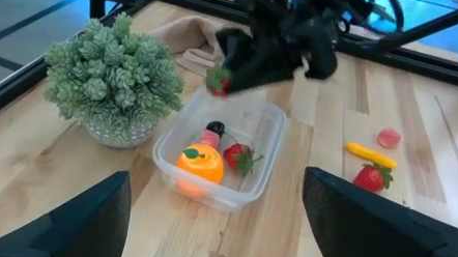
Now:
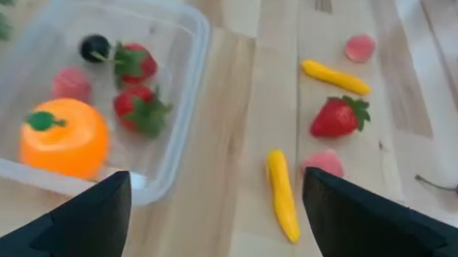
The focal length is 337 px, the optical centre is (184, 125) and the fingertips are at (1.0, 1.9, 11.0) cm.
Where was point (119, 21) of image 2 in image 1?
[227, 109]
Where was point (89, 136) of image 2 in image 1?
[216, 164]
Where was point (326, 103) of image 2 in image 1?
[363, 168]
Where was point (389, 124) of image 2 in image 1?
[410, 189]
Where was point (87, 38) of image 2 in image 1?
[211, 122]
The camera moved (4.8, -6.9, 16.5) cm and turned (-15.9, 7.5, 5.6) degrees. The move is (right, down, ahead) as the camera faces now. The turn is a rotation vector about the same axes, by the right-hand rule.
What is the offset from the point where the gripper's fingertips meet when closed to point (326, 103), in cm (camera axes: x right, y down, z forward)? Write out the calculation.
Match in image 1: (363, 168)
Lens distortion: small
With the camera's turn undone = (363, 168) rotated by (15.9, -7.5, -5.6) degrees = (310, 59)
Parallax in y = 59 - 103 = -44 px
Pixels from centre = 59 - 125 = -66 px
Depth = (focal length * move down - pixels from centre * move ahead) / parallax = (337 * (-6.9) - (-66) * 16.5) / (-44) = (-2325.3 - (-1089)) / (-44) = -1236.3 / (-44) = 28.1 cm
Right of the camera = (x - centre x) * depth / focal length = (326 - 184) * 28.1 / 337 = 11.8 cm
Down from the camera = (y - centre y) * depth / focal length = (103 - 125) * 28.1 / 337 = -1.8 cm
Offset = (right, down, depth) - fingertips = (11.8, -1.8, 28.1) - (1.0, 1.9, 11.0) = (10.8, -3.7, 17.1) cm
Would closing now pinch that exact spot? no
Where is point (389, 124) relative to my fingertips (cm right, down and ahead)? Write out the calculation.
Match in image 1: (410, 189)
Lens distortion: small
With the camera's turn undone = (410, 189) rotated by (15.9, -7.5, -5.6) degrees = (350, 75)
Parallax in y = 75 - 124 = -49 px
Pixels from centre = 75 - 125 = -50 px
Depth = (focal length * move down - pixels from centre * move ahead) / parallax = (337 * (-6.9) - (-50) * 16.5) / (-49) = (-2325.3 - (-825)) / (-49) = -1500.3 / (-49) = 30.6 cm
Right of the camera ≈ 18.8 cm
Down from the camera ≈ -0.1 cm
Offset = (right, down, depth) - fingertips = (18.8, -0.1, 30.6) - (1.0, 1.9, 11.0) = (17.8, -2.0, 19.6) cm
Would closing now pinch that exact spot? no
